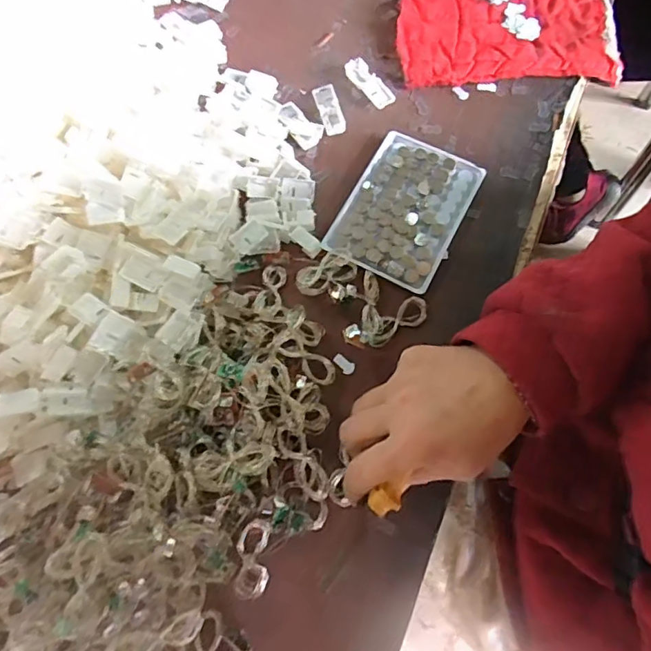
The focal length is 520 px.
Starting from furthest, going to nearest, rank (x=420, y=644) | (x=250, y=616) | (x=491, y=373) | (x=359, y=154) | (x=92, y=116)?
(x=420, y=644), (x=359, y=154), (x=92, y=116), (x=250, y=616), (x=491, y=373)

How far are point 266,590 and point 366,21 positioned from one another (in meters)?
0.501

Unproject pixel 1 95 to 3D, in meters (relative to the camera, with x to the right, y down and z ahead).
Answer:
(-0.232, -0.169, 0.389)

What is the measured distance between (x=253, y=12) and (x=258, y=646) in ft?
1.811

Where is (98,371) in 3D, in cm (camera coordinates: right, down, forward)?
(-15.9, 2.9, 40.4)

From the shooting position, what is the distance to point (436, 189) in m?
0.430

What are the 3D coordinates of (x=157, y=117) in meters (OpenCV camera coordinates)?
(-0.139, -0.176, 0.436)

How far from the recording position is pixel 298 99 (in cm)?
48.0

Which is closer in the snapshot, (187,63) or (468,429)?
(468,429)

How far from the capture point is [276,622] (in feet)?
1.222

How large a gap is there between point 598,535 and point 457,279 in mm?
216

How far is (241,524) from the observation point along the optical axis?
36.8 cm

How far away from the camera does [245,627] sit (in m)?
0.371

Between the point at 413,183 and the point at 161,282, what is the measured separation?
0.708ft

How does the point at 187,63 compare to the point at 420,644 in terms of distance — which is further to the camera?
the point at 420,644

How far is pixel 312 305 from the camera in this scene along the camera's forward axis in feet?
1.379

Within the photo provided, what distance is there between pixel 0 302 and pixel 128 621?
221 mm

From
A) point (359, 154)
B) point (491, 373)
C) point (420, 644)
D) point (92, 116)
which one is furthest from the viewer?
point (420, 644)

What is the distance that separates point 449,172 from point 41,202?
312mm

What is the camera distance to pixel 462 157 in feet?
1.414

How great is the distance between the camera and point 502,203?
424mm

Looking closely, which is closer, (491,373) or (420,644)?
(491,373)

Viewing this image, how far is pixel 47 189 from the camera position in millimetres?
383
